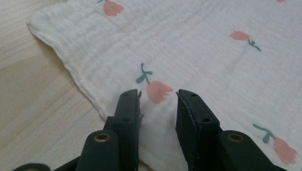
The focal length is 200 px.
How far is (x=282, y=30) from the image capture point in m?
0.208

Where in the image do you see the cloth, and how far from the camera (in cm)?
(219, 53), 16.6 cm

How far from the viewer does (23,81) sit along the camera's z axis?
0.369 feet

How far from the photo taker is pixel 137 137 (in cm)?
8.2

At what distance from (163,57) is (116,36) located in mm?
36

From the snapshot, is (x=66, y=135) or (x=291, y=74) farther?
(x=291, y=74)

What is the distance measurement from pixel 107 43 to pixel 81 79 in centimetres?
2.9

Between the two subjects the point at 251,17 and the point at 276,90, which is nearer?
the point at 276,90

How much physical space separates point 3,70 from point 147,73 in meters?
0.088

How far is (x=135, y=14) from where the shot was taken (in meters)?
0.164

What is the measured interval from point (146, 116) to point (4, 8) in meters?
0.132

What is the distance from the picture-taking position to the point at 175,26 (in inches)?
6.69

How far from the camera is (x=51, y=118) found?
10.5 cm

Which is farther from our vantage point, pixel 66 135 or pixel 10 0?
pixel 10 0

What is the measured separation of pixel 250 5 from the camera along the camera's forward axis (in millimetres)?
218

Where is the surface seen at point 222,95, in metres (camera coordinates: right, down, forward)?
(0.047, 0.007, 0.134)

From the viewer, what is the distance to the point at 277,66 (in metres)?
0.176

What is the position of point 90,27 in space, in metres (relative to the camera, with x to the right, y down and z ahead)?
(-0.042, -0.040, 0.134)
